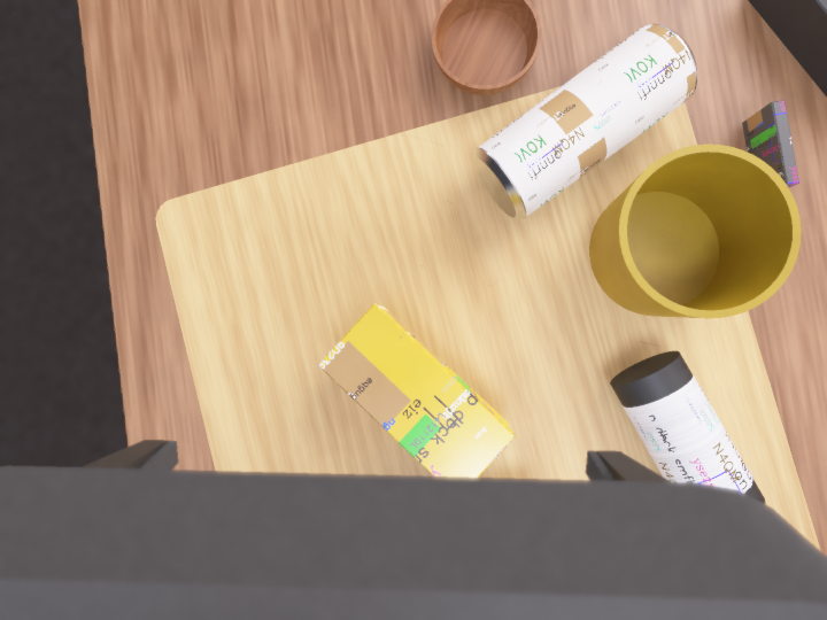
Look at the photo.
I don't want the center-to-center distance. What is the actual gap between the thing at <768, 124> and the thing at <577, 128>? Around 5cm.
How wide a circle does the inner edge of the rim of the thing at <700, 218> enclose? Around 8cm.
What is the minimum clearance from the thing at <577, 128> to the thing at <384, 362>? Around 10cm.
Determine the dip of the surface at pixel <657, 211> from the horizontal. Around 0 deg.
